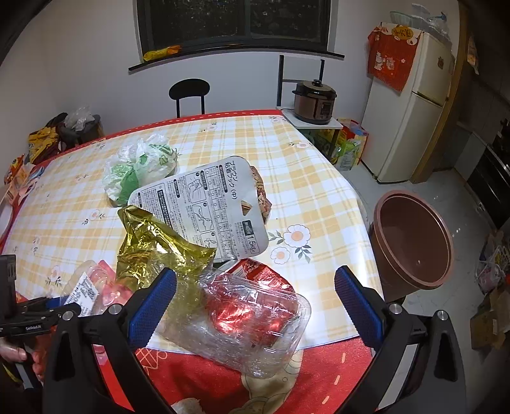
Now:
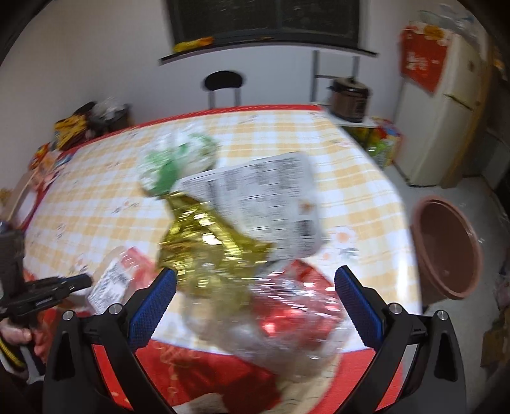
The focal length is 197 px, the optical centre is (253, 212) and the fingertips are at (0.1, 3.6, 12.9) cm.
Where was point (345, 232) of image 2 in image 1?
[300, 230]
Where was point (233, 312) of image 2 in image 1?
[188, 313]
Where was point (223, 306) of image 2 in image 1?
[179, 307]
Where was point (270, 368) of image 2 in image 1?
[230, 364]
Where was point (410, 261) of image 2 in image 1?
[368, 255]
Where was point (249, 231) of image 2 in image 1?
[197, 235]
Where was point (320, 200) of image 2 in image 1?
[275, 201]
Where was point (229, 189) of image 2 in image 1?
[178, 197]
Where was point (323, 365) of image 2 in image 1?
[281, 360]
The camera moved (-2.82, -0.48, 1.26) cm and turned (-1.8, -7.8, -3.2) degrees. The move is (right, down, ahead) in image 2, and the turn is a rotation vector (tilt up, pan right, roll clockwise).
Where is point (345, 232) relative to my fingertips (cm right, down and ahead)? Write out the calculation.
Match in image 1: (300, 230)
Lens distortion: too large to triangulate
Depth by eye ~ 26.3 cm
Right of the camera ~ 13.3 cm
Down from the camera ~ 3.0 cm
From the fingertips = (right, down, depth) - fingertips = (13.3, 3.0, 26.3) - (0.1, 3.6, 12.9) = (13.2, -0.6, 13.4) cm
Between the fingers? no
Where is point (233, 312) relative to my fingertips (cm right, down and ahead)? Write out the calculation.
Match in image 1: (188, 313)
Lens distortion: too large to triangulate
Depth by eye ~ 17.1 cm
Right of the camera ~ -1.9 cm
Down from the camera ~ 9.7 cm
From the fingertips = (right, down, depth) - fingertips = (-1.9, 9.7, 17.1) - (0.1, 3.6, 12.9) = (-2.0, 6.1, 4.2) cm
Between the fingers? no
